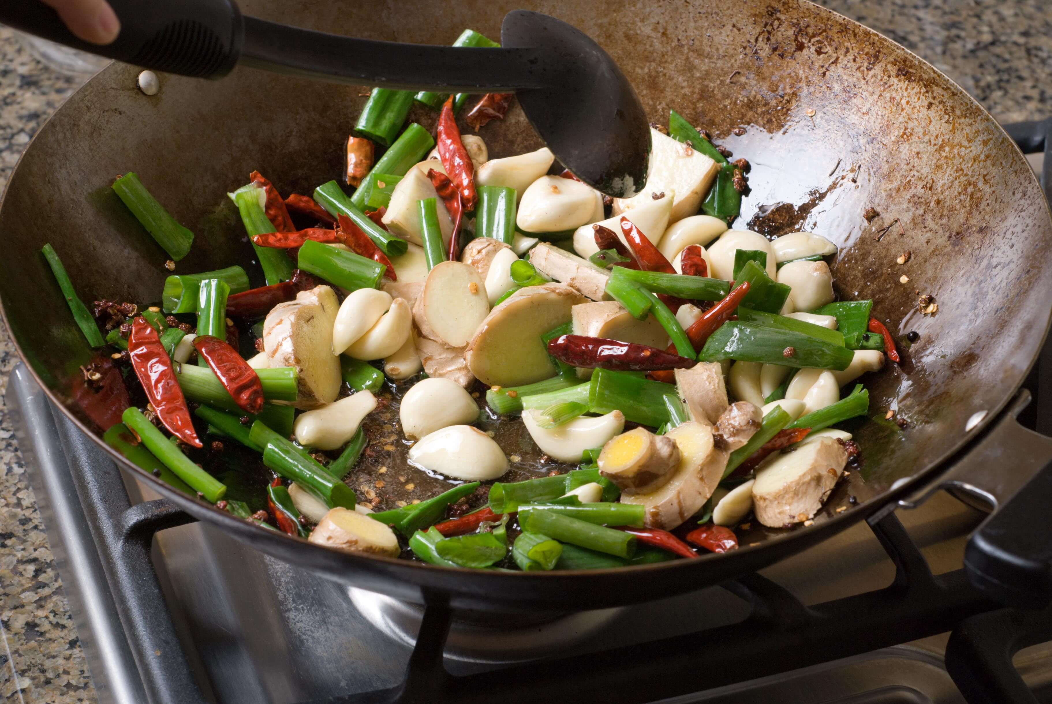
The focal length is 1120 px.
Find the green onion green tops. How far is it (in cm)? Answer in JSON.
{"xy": [772, 347], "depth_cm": 36.4}
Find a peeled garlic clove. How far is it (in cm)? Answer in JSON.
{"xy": [460, 455], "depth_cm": 36.0}
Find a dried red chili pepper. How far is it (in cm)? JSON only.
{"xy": [613, 355], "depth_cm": 37.0}
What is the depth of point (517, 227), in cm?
42.9
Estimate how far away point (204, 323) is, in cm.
37.8
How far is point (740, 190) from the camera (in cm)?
43.2
